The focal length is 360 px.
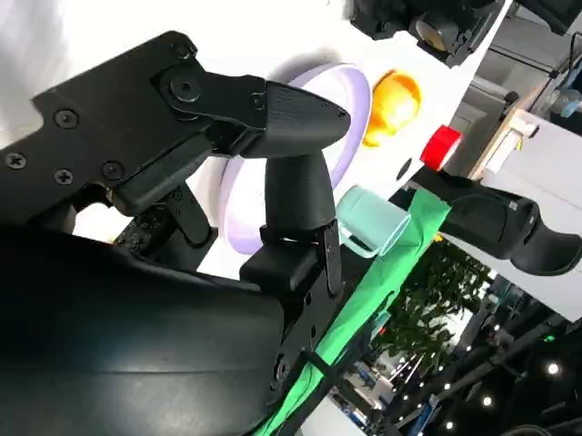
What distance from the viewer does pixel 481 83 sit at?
1911 mm

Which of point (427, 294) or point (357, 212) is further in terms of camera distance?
point (427, 294)

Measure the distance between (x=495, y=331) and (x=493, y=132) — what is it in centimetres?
349.7

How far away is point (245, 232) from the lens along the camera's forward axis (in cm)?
32.7

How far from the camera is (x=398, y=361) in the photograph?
3.930m

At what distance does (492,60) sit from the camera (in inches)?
79.31

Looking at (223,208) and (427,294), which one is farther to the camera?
(427,294)

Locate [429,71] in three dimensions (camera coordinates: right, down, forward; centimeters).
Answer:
(19.9, -21.6, 50.9)

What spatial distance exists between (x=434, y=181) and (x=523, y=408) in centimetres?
425.1

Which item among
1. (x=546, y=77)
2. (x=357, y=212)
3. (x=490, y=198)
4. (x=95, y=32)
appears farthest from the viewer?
(x=546, y=77)

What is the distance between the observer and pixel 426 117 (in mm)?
642

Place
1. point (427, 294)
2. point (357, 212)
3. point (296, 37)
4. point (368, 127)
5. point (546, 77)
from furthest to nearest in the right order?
point (427, 294), point (546, 77), point (357, 212), point (368, 127), point (296, 37)

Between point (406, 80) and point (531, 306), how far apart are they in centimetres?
488.6

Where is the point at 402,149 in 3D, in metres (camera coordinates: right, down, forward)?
(0.202, -0.131, 0.647)

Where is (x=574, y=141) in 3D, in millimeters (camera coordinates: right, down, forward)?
(1503, -427, 1873)

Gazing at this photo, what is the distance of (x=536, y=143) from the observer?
6.488ft

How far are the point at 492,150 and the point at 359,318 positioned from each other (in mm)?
1396

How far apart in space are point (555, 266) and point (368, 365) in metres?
2.887

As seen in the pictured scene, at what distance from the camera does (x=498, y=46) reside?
2.013m

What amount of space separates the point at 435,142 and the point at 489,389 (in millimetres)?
4787

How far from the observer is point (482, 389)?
4.412 metres

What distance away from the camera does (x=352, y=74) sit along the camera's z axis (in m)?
0.308

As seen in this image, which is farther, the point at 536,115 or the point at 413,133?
the point at 536,115
